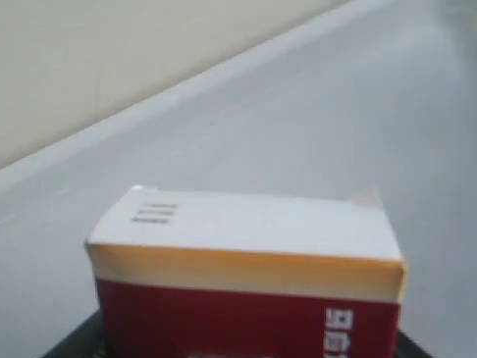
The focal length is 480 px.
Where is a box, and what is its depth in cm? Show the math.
Position in the image: (251, 306)
Edges: (105, 327), (397, 332)
Size in the image = sqrt((397 - 105)**2 + (332 - 327)**2) = 292 px
Physical size ~ 5.3 cm
Depth = focal length * physical size / size in the image = 480 * 5.3 / 292 = 8.7 cm
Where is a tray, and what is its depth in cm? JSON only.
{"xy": [412, 97], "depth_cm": 19.8}
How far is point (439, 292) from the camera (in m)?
0.20
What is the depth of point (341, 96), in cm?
19.5
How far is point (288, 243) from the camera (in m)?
0.08
